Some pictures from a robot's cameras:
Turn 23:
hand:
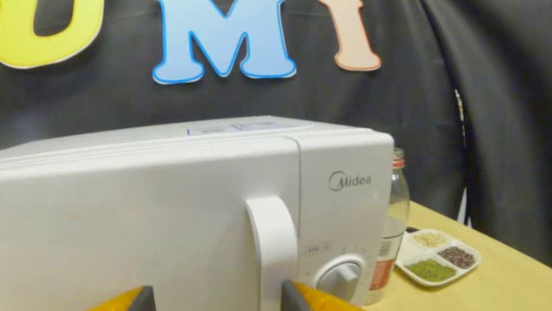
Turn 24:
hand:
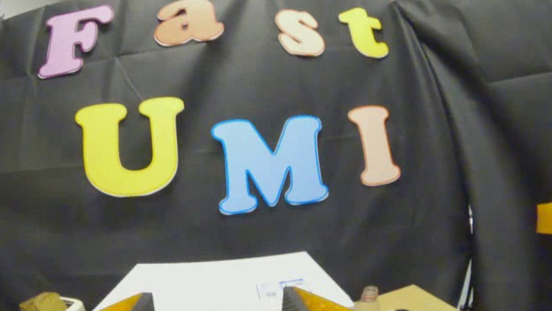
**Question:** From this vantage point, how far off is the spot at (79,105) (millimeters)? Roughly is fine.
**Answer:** 728 millimeters

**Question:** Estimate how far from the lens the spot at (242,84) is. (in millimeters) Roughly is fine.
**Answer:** 925 millimeters

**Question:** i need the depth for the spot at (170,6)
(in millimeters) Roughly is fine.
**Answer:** 917 millimeters

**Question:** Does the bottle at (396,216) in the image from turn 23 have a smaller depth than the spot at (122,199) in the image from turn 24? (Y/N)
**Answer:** Y

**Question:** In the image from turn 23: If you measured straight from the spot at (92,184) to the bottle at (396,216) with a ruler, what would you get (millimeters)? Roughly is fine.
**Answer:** 314 millimeters

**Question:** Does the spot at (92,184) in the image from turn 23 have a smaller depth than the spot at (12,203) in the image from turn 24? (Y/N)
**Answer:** Y

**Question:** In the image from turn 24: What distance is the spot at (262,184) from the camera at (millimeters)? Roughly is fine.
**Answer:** 879 millimeters

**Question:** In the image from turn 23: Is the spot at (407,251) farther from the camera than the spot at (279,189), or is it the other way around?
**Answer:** the spot at (407,251)

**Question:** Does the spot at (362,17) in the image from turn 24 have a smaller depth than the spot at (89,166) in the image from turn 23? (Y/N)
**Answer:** N

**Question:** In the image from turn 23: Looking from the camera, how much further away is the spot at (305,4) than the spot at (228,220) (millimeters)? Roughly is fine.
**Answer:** 567 millimeters

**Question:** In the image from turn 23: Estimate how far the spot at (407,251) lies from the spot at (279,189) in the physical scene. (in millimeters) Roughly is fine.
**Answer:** 419 millimeters

